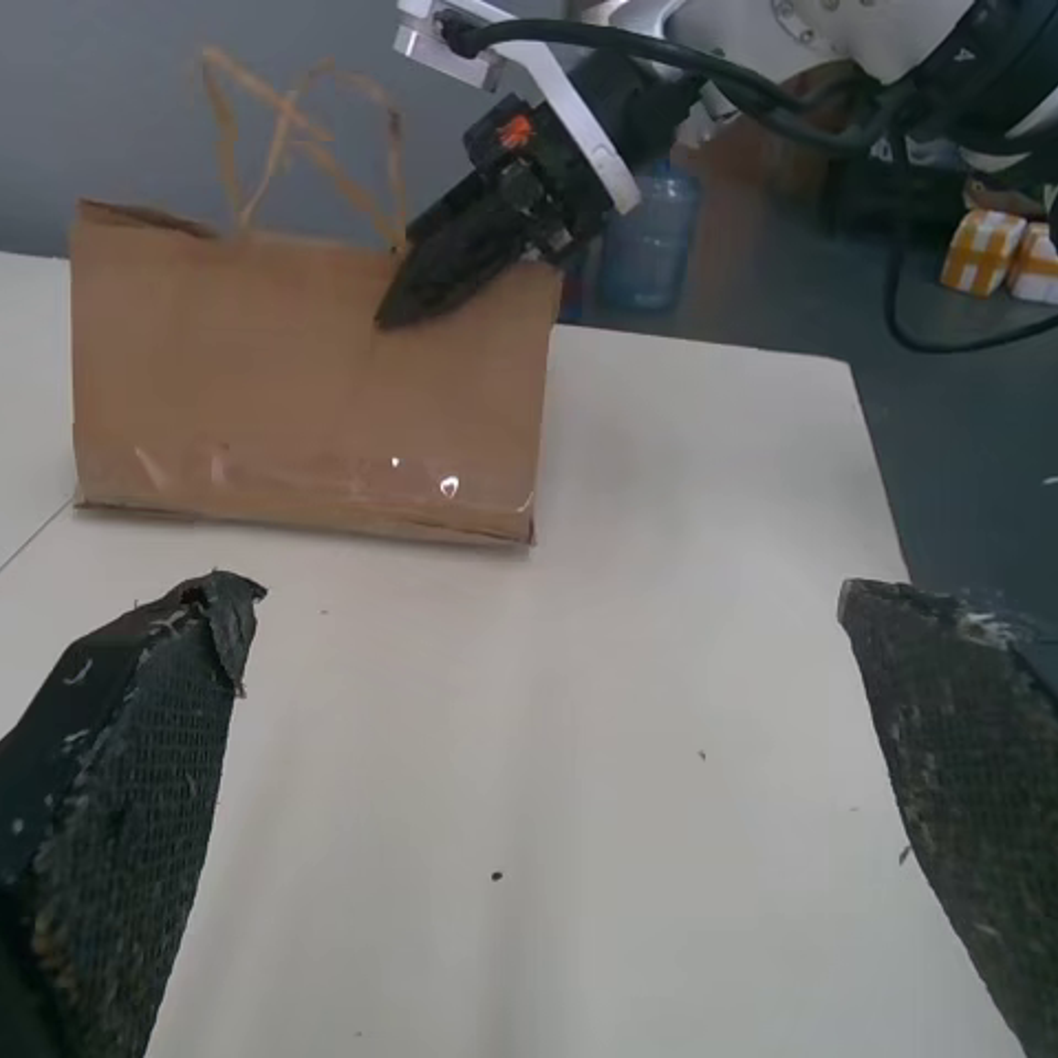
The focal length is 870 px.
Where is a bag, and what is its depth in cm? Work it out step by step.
Location: (243, 391)
Edges: (70, 269), (555, 317)
Span in the image = √((555 − 70)² + (317 − 269)²) = 487 px
Actual span ≈ 20.3 cm
Depth = focal length × actual span / span in the image = 870 × 20.3 / 487 = 36.3 cm
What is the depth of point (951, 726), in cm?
7.9
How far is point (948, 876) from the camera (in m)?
0.08
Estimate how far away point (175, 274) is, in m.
0.36
